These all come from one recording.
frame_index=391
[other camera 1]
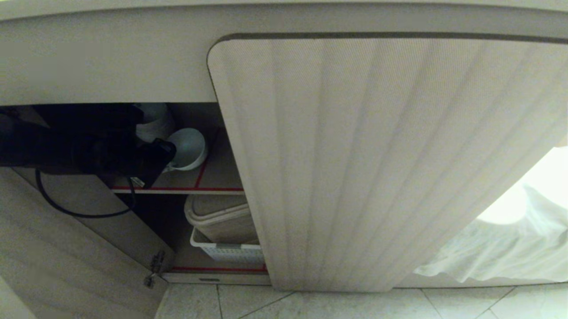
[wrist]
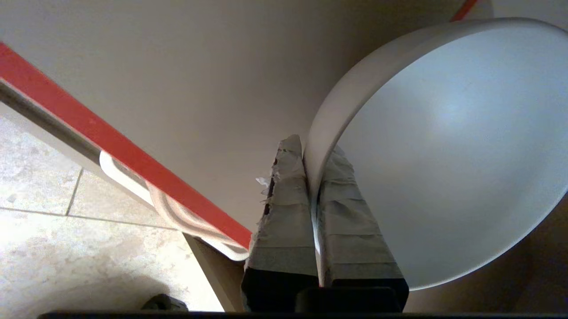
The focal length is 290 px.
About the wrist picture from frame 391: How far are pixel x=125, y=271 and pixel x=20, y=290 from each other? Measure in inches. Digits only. 6.8
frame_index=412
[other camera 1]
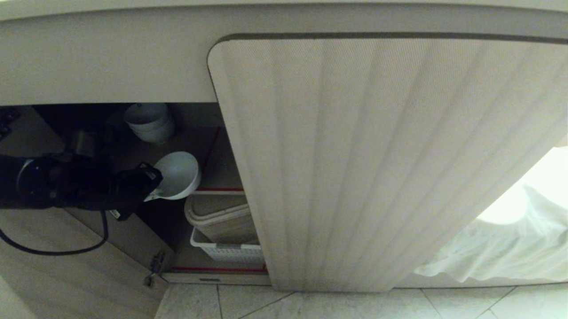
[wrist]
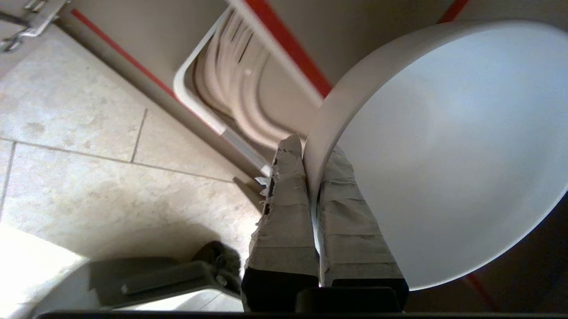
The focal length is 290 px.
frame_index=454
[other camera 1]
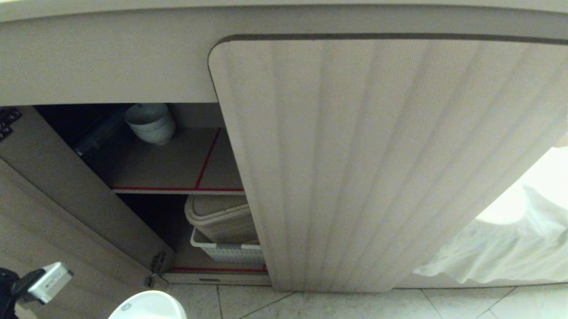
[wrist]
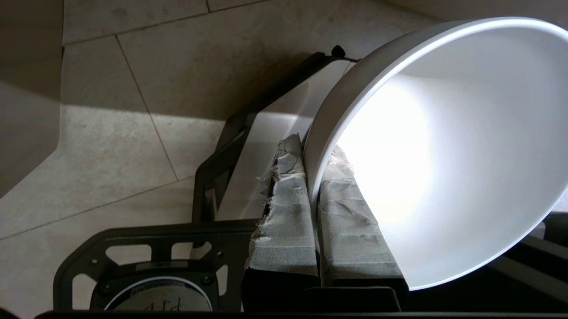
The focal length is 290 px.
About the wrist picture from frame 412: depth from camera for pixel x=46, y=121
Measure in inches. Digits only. 19.9
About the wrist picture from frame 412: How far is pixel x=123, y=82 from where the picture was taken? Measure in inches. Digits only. 17.3
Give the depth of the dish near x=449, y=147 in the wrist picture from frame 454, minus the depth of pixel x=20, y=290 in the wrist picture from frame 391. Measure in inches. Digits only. -15.6
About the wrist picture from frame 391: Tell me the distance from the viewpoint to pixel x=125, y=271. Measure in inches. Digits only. 24.6
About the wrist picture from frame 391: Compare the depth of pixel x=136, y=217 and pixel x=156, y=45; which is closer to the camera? pixel x=156, y=45
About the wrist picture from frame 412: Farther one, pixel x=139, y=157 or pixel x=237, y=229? pixel x=237, y=229
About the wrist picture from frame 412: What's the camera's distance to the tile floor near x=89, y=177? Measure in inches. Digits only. 22.2
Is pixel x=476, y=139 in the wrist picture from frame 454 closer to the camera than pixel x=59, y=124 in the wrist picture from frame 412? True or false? True
